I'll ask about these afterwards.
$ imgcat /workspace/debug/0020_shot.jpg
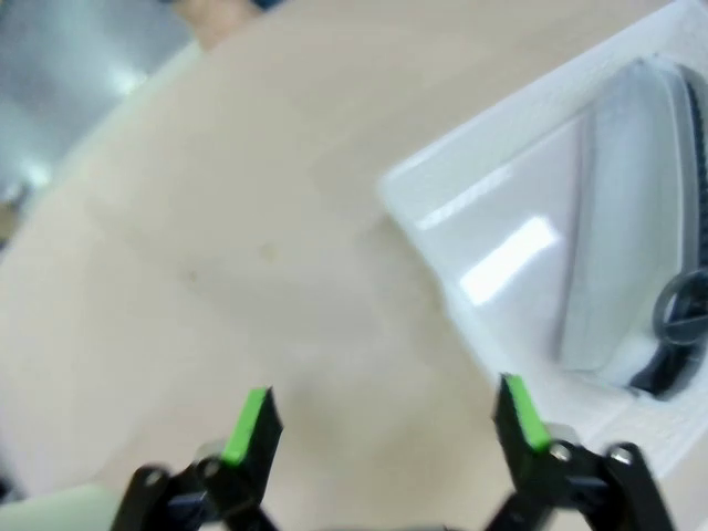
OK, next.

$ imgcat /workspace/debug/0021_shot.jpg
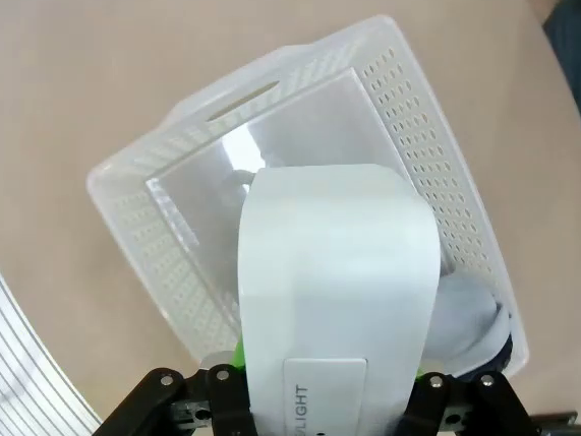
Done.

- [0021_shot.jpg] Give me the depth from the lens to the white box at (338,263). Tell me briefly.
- It's about 7.3 cm away.
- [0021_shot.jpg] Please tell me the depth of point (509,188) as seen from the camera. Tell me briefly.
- Looks like 30.5 cm.
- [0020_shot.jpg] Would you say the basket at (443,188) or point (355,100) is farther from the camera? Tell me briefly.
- My answer is point (355,100).
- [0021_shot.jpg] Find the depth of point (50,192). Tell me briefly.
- Looks like 26.7 cm.
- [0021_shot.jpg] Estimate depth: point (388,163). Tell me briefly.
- It's 29.1 cm away.
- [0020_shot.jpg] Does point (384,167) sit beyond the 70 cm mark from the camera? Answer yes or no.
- no
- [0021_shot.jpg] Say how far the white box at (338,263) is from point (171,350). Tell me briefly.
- Estimated: 26.5 cm.
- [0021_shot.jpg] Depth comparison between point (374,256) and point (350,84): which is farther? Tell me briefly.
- My answer is point (350,84).
